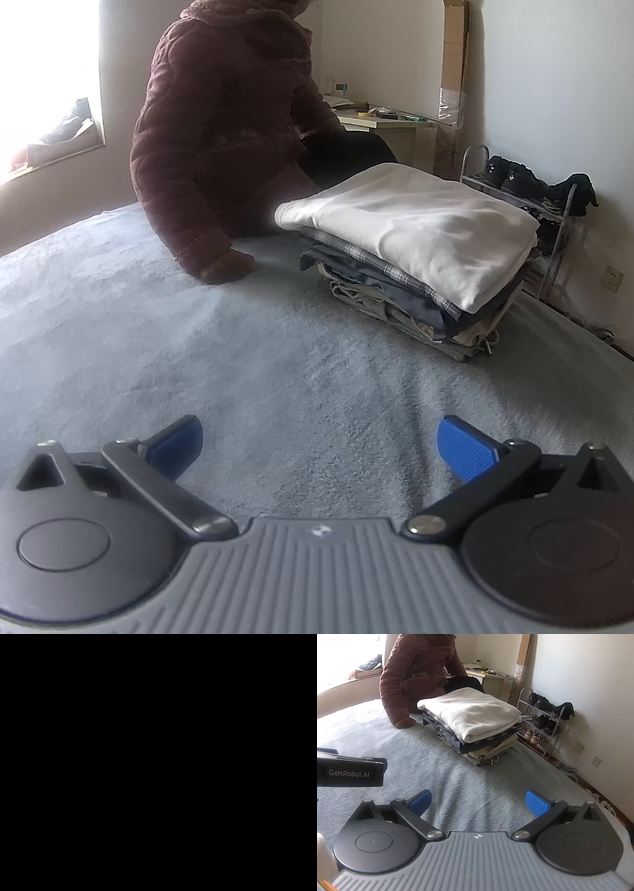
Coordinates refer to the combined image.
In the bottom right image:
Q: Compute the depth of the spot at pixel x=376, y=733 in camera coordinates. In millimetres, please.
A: 496 mm
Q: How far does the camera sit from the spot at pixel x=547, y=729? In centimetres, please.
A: 107.5 cm
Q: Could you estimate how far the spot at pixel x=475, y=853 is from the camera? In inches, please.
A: 1.8 in
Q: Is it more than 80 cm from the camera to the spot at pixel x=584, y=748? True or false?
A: True
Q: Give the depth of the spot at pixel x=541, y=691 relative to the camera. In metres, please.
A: 1.196 m
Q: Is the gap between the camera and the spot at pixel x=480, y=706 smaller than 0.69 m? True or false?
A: True
